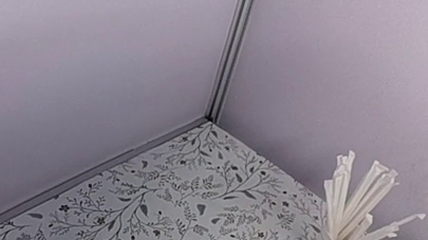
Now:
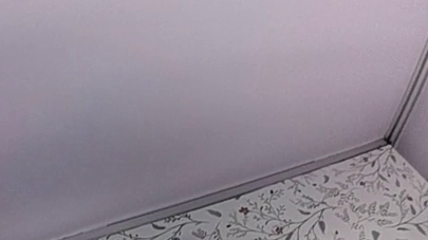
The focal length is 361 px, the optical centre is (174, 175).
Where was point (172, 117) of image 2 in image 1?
out of view
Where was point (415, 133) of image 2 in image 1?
[235, 106]
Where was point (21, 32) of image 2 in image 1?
out of view
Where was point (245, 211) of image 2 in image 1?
[65, 209]
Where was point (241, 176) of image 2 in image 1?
[58, 175]
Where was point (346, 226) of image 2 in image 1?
[169, 205]
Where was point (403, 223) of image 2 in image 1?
[229, 192]
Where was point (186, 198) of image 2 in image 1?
[8, 206]
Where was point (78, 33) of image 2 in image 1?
out of view
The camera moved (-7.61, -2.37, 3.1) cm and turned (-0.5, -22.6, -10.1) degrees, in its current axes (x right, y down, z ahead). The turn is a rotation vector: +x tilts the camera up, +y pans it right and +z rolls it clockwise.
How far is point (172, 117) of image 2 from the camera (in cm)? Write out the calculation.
In image 1: out of view, so can't triangulate
Depth ≈ 53.7 cm
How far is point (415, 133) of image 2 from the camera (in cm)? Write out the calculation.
In image 1: (235, 106)
Lens distortion: too large to triangulate
Depth ≈ 80.8 cm
